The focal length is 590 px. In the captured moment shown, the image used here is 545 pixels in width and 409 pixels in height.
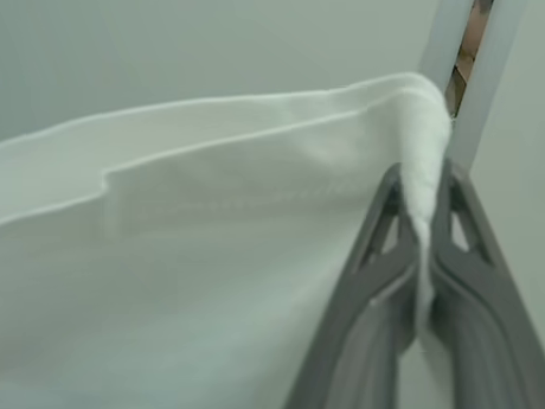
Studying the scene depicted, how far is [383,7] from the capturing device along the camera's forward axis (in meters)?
0.634

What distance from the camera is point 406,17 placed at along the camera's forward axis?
62.7 cm

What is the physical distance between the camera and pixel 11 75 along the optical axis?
0.786 meters

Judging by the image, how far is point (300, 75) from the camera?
0.669 meters

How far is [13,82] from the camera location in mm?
787

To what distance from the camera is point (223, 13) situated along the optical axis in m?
0.692

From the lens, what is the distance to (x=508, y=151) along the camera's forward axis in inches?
23.93

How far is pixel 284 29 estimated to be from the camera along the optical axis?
0.673 metres

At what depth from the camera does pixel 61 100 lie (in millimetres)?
771

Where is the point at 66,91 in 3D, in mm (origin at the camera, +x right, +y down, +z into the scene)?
(-243, -138, 767)
